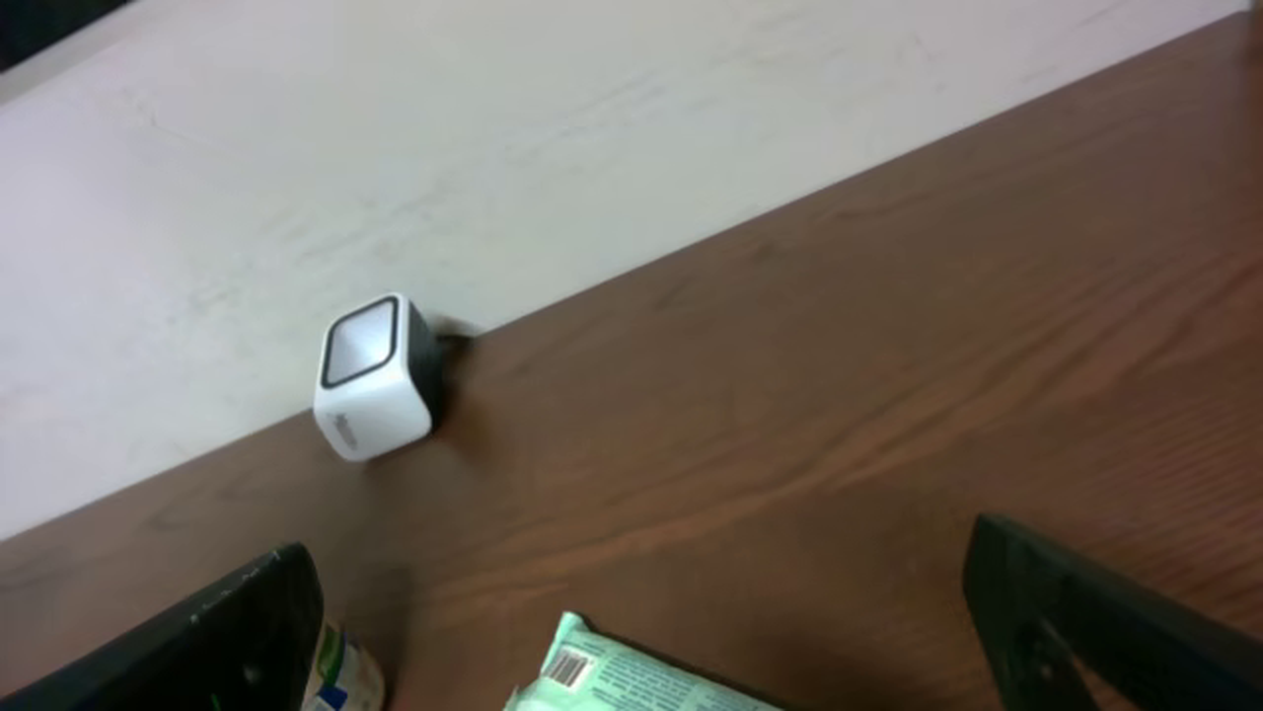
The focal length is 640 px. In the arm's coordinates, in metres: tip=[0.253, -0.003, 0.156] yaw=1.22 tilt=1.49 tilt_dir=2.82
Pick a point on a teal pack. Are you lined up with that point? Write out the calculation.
Teal pack: pixel (598, 678)
Where the gripper would land, going straight down: below the picture
Offset right in the picture ≈ -0.071 m
Offset up in the picture ≈ 0.089 m
Picture right, in the arm's axes = (cos(yaw), sin(yaw)) = (cos(1.22), sin(1.22)) = (0.344, 0.939)
Picture up, in the arm's axes = (-sin(yaw), cos(yaw)) = (-0.939, 0.344)
Move = offset right × picture right + offset up × picture up = -0.071 × (0.344, 0.939) + 0.089 × (-0.939, 0.344) = (-0.108, -0.036) m
Target = tip + move = (0.253, -0.003) + (-0.108, -0.036) = (0.145, -0.039) m
Distance to move = √((-0.108)² + (-0.036)²) = 0.114 m
Lined up (within 0.02 m)? 0.114 ≥ 0.02, so no
